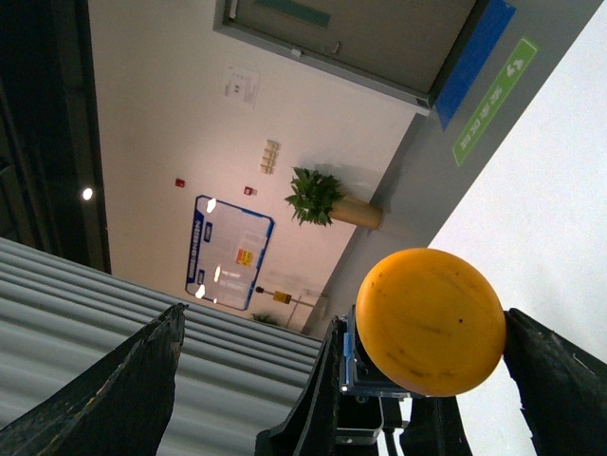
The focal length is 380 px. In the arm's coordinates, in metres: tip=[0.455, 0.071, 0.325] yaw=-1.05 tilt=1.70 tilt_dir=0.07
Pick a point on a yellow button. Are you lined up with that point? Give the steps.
Yellow button: pixel (432, 322)
Where the gripper would land if lowered straight down: (353, 323)
Offset right in the picture ≈ 0.009 m
Offset up in the picture ≈ -0.011 m
Picture right, in the arm's axes = (cos(yaw), sin(yaw)) = (cos(-1.05), sin(-1.05)) = (0.498, -0.867)
Picture up, in the arm's axes = (-sin(yaw), cos(yaw)) = (0.867, 0.498)
Move = offset right × picture right + offset up × picture up = 0.009 × (0.498, -0.867) + (-0.011) × (0.867, 0.498) = (-0.005, -0.013) m
New position = tip + move = (0.455, 0.071) + (-0.005, -0.013) = (0.450, 0.058) m
Length of the move = √((-0.005)² + (-0.013)²) = 0.014 m
Lined up (within 0.02 m)? 0.014 < 0.02, so yes
